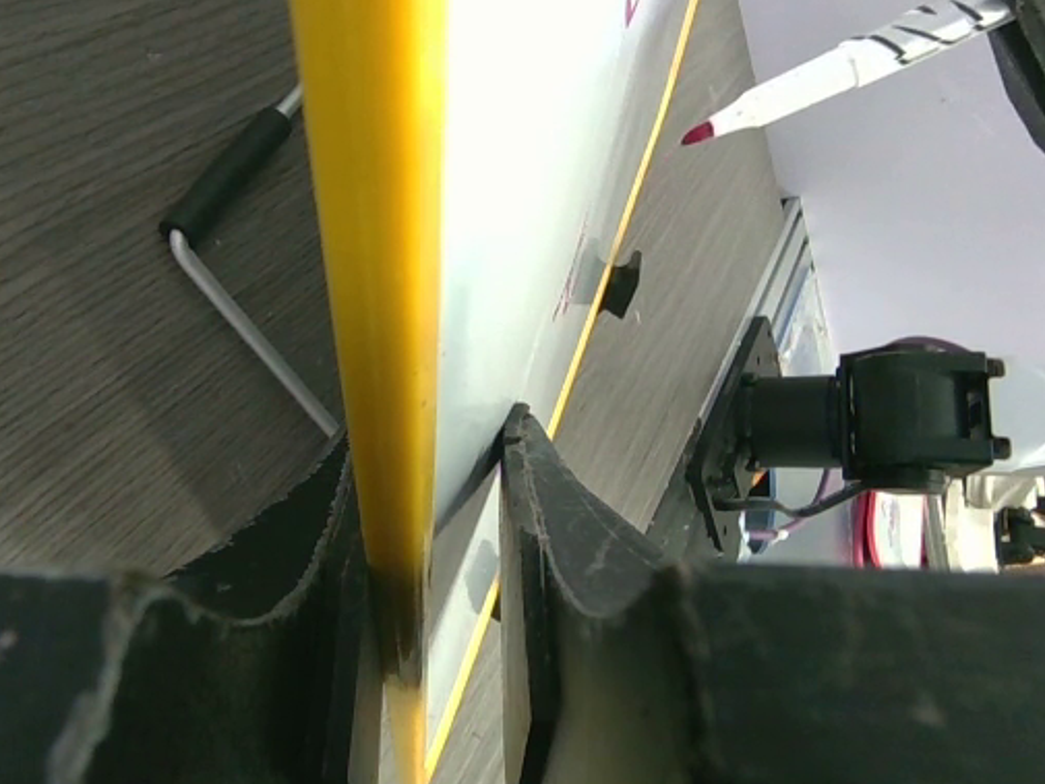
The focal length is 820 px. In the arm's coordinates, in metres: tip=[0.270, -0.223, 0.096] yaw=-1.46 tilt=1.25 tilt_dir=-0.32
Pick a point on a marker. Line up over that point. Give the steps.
Marker: at (942, 25)
Going straight down, the gripper lands at: (164, 440)
Gap right in the picture ≈ 0.057 m
Gap up in the picture ≈ 0.078 m
Picture right, in the arm's axes = (cos(yaw), sin(yaw)) = (cos(-1.46), sin(-1.46)) = (0.111, -0.994)
Picture up, in the arm's axes = (-sin(yaw), cos(yaw)) = (0.994, 0.111)
Move = gap right × picture right + gap up × picture up = 0.057 × (0.111, -0.994) + 0.078 × (0.994, 0.111) = (0.084, -0.048) m
New position = tip + move = (0.270, -0.223) + (0.084, -0.048) = (0.354, -0.271) m
Length of the move = √(0.084² + (-0.048)²) = 0.097 m
Lined up before moving (within 0.02 m)? 0.097 ≥ 0.02, so no
